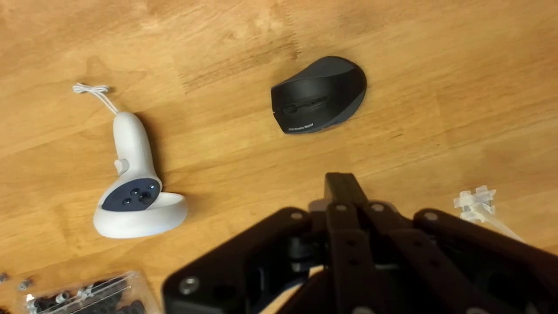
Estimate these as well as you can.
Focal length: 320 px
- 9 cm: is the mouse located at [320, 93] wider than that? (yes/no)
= No
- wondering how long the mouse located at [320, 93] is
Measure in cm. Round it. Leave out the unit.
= 10
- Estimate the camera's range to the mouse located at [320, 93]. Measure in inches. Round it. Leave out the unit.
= 13
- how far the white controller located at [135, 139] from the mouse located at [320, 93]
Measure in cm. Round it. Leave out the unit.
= 20
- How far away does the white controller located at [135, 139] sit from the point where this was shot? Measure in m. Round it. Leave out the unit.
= 0.35
